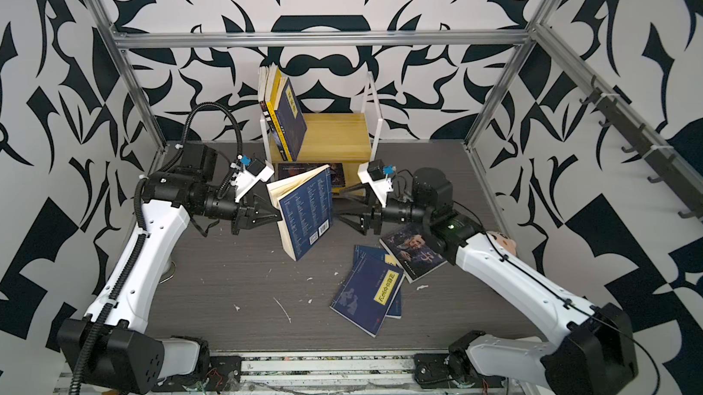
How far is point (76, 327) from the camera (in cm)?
39.2
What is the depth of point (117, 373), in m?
0.403
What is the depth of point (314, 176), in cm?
64.1
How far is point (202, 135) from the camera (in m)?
1.275
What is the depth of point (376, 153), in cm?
88.5
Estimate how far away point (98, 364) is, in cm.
41.6
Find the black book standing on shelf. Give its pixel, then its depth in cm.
(265, 109), 76.4 cm
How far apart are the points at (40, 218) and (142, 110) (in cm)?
53.8
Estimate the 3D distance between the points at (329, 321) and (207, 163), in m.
0.517
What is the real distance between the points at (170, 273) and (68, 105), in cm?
49.8
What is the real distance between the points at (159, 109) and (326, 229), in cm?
79.6
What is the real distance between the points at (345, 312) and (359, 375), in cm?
14.0
